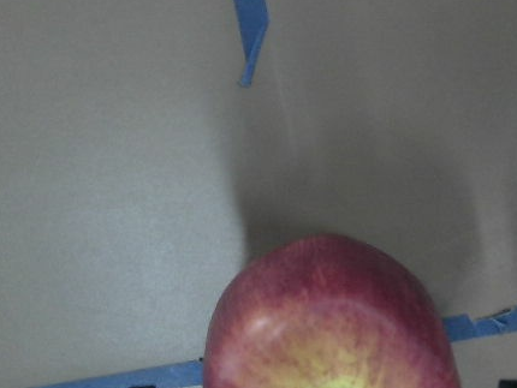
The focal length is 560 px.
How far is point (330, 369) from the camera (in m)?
0.139
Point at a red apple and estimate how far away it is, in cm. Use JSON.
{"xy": [332, 380], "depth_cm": 13.9}
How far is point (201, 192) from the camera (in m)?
0.194
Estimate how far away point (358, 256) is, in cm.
16.4
